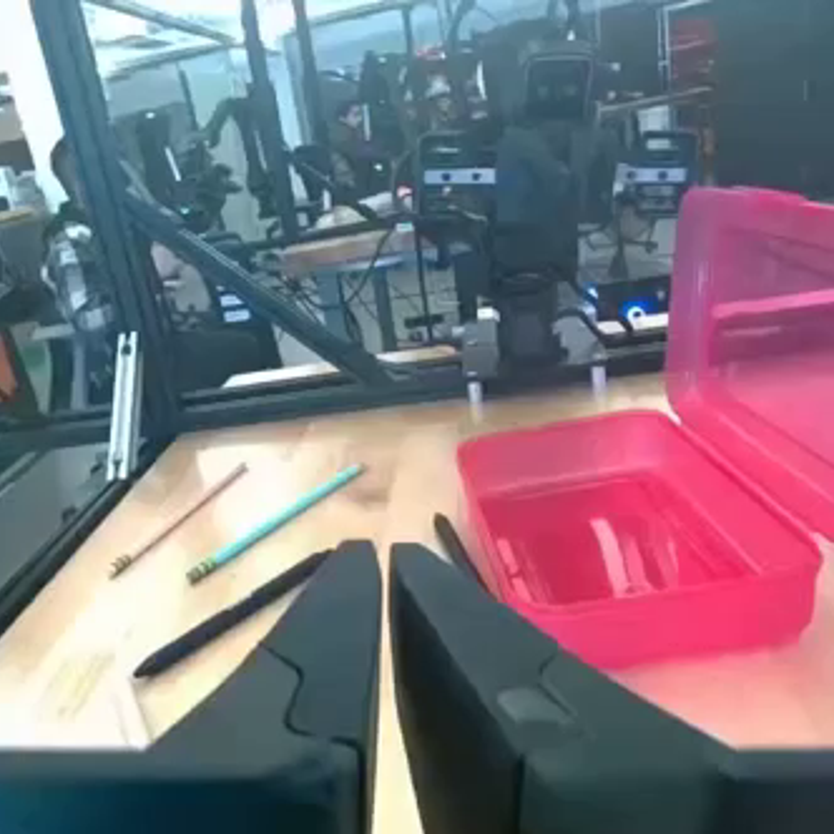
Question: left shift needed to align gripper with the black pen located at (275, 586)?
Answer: yep

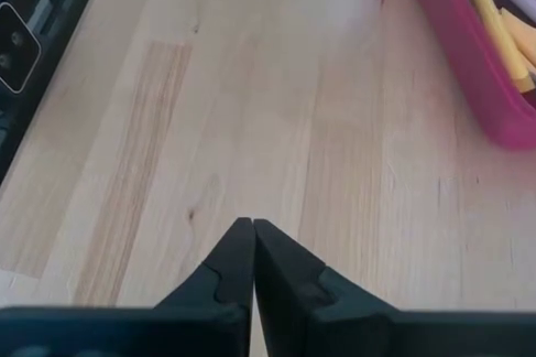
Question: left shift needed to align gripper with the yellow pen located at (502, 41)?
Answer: nope

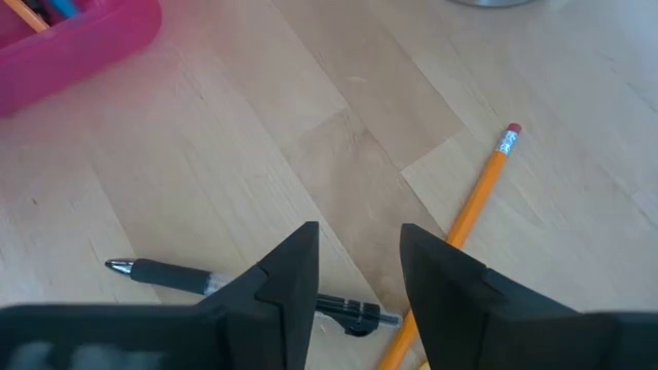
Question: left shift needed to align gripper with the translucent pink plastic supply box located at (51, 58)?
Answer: yep

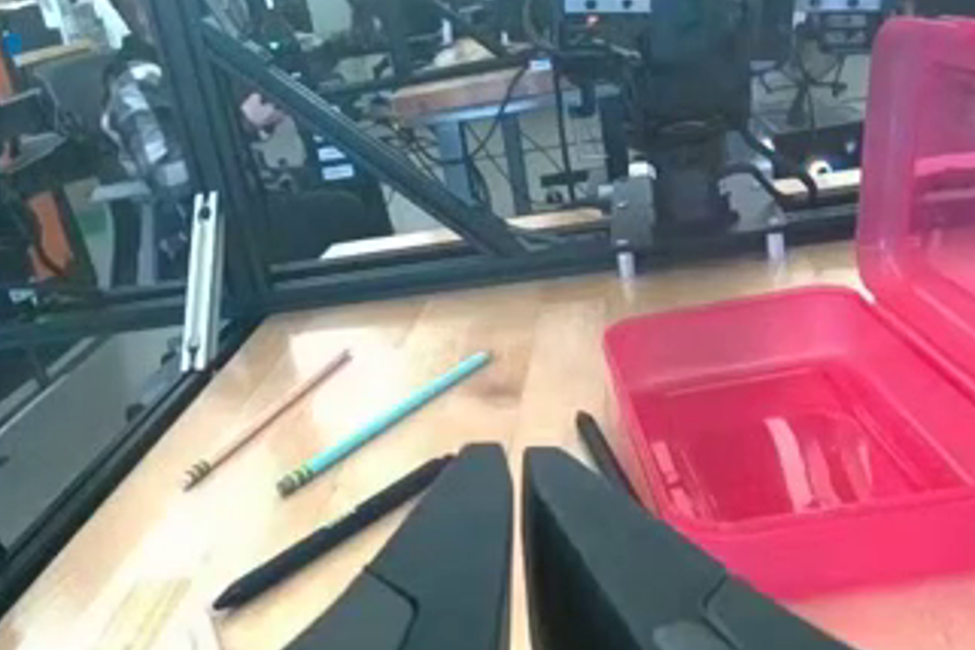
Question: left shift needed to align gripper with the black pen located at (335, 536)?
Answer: yep

